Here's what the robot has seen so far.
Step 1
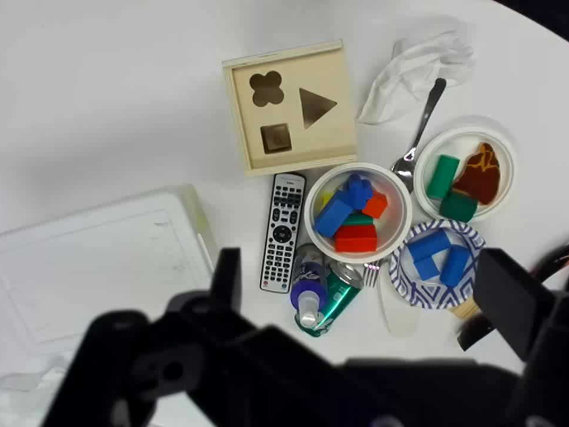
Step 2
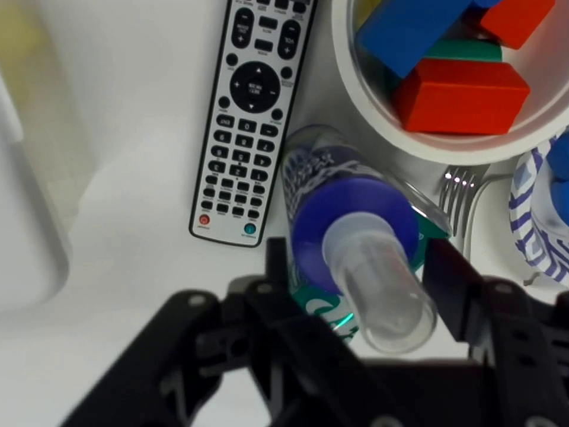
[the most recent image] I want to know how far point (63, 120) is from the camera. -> 27.7 centimeters.
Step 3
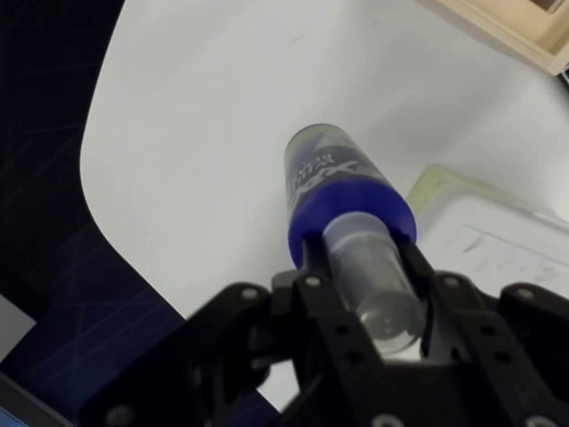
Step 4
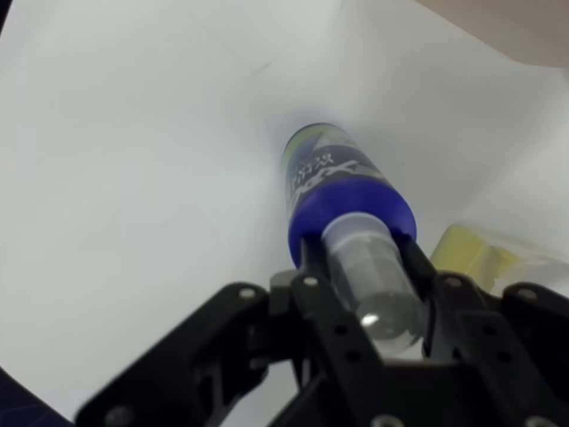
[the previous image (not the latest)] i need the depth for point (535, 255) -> 35.4 centimeters.
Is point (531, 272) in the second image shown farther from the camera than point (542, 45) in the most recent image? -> Yes.
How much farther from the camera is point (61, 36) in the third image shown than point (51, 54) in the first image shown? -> 43.5 centimeters.
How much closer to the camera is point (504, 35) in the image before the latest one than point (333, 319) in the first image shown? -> 42.8 centimeters.
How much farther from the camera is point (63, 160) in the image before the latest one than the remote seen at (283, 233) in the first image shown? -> 52.0 centimeters.
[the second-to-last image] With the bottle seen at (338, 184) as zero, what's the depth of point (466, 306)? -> -6.0 centimeters.
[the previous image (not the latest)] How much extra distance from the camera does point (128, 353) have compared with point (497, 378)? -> 145.1 centimeters.
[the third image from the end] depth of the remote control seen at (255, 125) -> 27.0 centimeters.
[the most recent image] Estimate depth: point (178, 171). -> 30.9 centimeters.
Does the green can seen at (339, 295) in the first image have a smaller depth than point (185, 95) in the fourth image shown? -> No.
